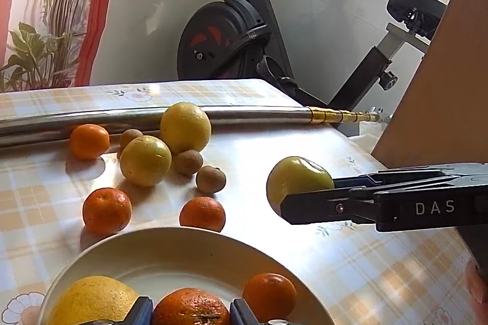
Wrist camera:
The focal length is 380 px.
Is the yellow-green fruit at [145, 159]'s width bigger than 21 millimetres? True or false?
true

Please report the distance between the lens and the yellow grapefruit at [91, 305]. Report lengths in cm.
Estimated at 17.3 centimetres.

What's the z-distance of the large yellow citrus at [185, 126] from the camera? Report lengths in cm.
The camera is 37.2 centimetres from the large yellow citrus at [185, 126].

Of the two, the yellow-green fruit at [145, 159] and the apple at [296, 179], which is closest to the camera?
The apple is in front.

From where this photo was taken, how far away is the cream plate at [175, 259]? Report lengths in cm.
27.3 centimetres, roughly.

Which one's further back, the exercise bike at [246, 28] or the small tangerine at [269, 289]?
It would be the exercise bike.

